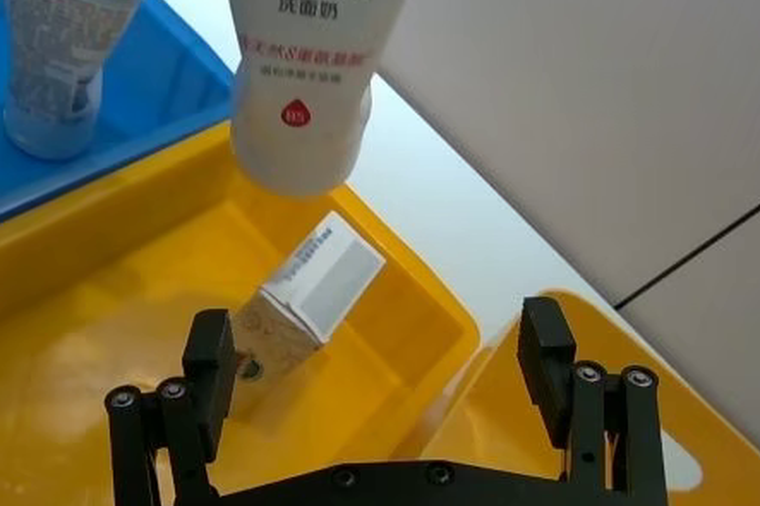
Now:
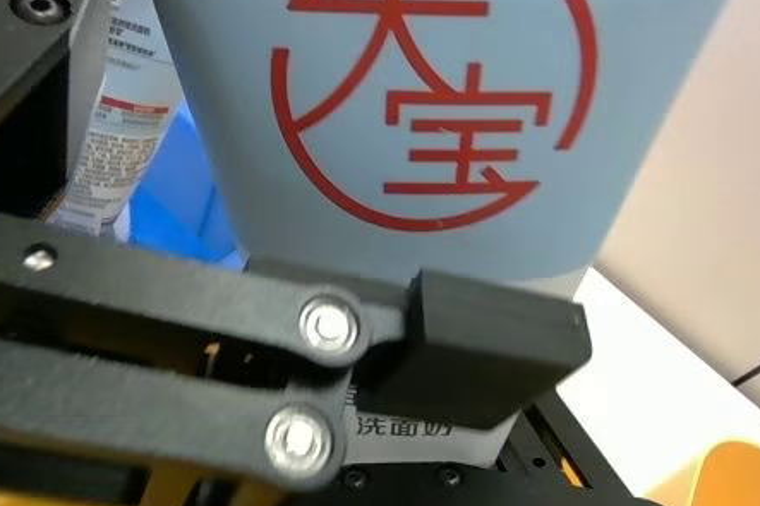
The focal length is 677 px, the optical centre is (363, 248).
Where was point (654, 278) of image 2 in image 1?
[548, 207]
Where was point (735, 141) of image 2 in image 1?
[612, 86]
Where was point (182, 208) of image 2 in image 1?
[147, 97]
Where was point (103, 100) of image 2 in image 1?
out of view
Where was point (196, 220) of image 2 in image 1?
[157, 107]
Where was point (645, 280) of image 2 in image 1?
[542, 209]
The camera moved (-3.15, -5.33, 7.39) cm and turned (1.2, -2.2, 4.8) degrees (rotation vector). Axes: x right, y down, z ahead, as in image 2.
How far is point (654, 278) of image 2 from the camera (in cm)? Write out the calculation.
In image 1: (548, 207)
Lens distortion: small
Corrected for the turn = (548, 207) rotated by (-1.2, 2.2, -4.8) degrees = (572, 204)
Parallax in x = 572 - 654 = -82 px
Pixels from centre = 572 - 363 = 209 px
Depth = (focal length * move right - pixels from centre * move ahead) / parallax = (677 * (-3.15) - 209 * 7.39) / (-82) = (-2132.55 - 1544.51) / (-82) = -3677.06 / (-82) = 44.8 cm
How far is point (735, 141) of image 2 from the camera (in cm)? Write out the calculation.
In image 1: (612, 86)
Lens distortion: small
Corrected for the turn = (612, 86) rotated by (-1.2, 2.2, -4.8) degrees = (626, 77)
Parallax in x = 626 - 735 = -109 px
Pixels from centre = 626 - 363 = 263 px
Depth = (focal length * move right - pixels from centre * move ahead) / parallax = (677 * (-3.15) - 263 * 7.39) / (-109) = (-2132.55 - 1943.57) / (-109) = -4076.12 / (-109) = 37.4 cm
